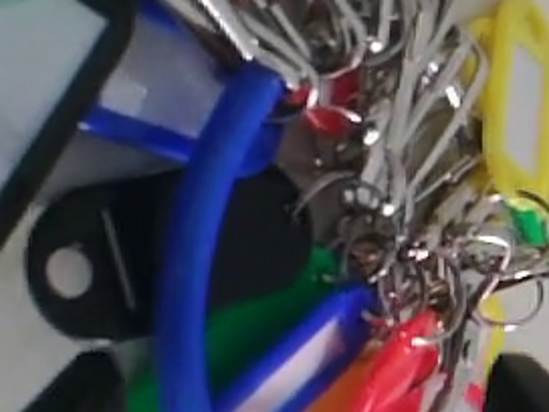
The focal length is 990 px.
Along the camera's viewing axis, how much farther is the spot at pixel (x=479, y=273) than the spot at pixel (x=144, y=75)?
Around 4.5 cm.

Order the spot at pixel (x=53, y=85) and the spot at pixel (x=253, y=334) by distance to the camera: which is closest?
The spot at pixel (x=53, y=85).

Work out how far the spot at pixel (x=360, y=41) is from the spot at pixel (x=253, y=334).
Around 4.8 cm.

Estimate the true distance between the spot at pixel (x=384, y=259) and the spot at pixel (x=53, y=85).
Around 6.5 cm.

